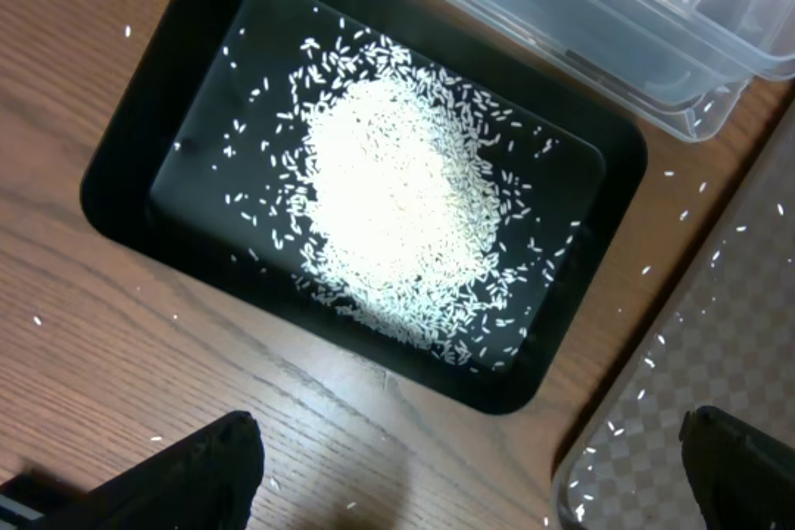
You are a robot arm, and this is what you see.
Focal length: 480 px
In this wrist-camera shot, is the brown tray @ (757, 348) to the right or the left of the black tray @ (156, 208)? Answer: Right.
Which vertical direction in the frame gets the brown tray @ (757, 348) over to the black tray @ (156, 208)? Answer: Up.
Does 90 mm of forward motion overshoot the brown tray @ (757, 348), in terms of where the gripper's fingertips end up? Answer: No.
